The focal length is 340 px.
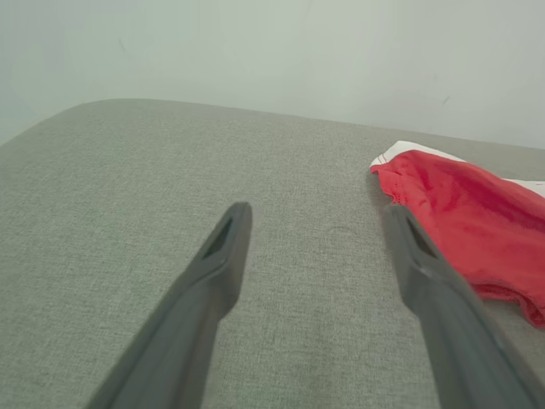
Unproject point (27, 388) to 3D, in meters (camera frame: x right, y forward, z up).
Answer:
(-0.120, 0.172, -0.090)

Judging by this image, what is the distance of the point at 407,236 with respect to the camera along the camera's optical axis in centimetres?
8.9

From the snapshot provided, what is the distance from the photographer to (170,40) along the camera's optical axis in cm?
58.5

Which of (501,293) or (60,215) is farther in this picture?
(60,215)

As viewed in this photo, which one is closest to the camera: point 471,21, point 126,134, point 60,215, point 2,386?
point 2,386

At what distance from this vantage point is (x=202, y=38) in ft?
1.894

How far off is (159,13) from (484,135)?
617mm

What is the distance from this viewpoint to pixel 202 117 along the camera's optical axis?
42.1 centimetres

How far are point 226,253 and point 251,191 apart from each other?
20.4cm

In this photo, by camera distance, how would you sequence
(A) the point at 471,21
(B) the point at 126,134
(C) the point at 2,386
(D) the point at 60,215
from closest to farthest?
(C) the point at 2,386 → (D) the point at 60,215 → (B) the point at 126,134 → (A) the point at 471,21

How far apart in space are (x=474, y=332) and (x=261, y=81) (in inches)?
23.64

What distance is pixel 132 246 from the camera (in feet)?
0.788

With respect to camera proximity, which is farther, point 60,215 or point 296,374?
point 60,215

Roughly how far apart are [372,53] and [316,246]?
0.448m

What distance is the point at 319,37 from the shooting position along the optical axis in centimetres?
55.2

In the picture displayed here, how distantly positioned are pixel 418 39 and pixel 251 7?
0.912 feet

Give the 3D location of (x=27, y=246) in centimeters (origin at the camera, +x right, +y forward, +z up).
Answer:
(-16.5, 24.1, -2.9)

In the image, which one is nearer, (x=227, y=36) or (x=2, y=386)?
(x=2, y=386)

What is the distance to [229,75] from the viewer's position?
0.608m

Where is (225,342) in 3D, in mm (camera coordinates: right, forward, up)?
(-25, 189, -76)

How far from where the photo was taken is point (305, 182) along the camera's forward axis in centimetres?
30.1

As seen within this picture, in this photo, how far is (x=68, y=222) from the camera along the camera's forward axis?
0.260 meters

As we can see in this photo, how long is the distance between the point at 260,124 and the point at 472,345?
0.380 m
